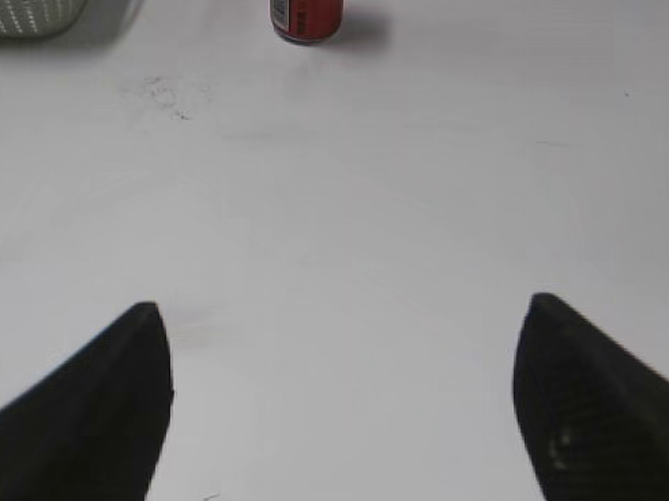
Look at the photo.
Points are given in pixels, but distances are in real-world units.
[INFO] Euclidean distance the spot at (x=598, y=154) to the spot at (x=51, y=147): 13.6 in
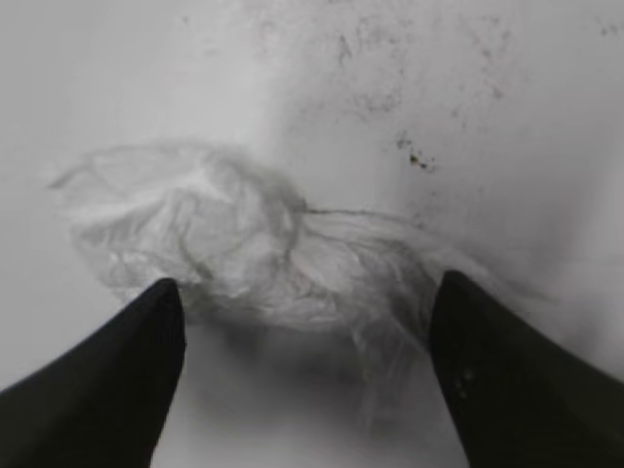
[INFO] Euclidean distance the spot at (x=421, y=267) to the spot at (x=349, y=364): 1.3 in
